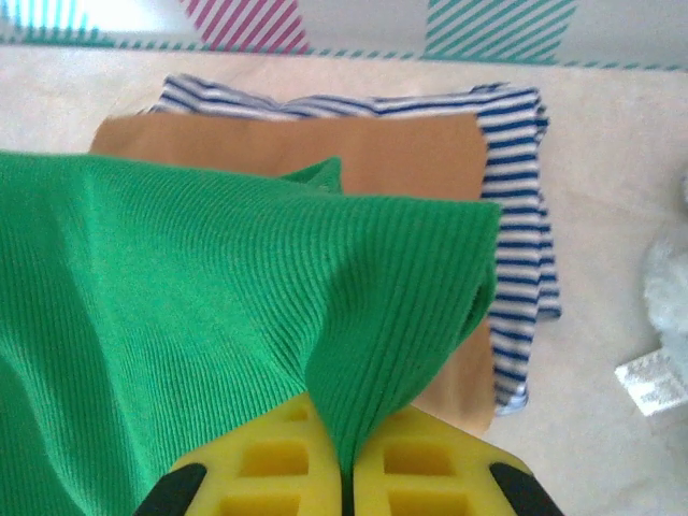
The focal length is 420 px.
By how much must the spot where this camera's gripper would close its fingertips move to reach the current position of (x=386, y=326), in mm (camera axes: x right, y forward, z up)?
(7, -20, 24)

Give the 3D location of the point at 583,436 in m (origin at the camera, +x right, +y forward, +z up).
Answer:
(0.127, 0.218, -0.093)

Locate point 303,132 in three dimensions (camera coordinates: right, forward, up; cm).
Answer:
(-1.9, 23.1, 6.9)

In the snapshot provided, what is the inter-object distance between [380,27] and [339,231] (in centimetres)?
26.1

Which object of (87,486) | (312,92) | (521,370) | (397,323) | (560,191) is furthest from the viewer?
(312,92)

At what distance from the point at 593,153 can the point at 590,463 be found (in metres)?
0.18

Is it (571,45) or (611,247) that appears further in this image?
(571,45)

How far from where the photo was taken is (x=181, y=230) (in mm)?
106

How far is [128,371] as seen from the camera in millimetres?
126

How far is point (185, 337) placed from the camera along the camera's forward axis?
0.12 metres

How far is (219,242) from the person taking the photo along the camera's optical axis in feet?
0.33

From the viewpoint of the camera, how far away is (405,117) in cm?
23.7

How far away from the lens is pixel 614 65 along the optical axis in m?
0.28

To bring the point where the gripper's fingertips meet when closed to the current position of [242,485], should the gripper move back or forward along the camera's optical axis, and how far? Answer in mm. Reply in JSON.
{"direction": "back", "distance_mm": 35}

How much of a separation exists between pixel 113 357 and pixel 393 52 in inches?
11.03

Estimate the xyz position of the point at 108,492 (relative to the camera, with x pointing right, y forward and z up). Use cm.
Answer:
(-7.1, 12.9, -7.2)

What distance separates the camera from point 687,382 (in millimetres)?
205

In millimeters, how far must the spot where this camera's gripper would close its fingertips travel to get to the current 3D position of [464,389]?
120

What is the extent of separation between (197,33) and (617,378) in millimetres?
368

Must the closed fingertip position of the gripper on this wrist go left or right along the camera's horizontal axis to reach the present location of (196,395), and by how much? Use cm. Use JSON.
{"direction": "left", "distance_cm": 4.1}

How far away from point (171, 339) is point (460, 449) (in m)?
0.08

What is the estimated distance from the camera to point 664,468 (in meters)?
0.21

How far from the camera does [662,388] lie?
212mm

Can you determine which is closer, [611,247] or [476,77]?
[611,247]

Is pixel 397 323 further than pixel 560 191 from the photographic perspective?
No

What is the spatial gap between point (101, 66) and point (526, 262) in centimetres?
34.6

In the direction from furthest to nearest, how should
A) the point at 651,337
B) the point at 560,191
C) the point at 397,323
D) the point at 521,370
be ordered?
the point at 560,191 → the point at 651,337 → the point at 521,370 → the point at 397,323
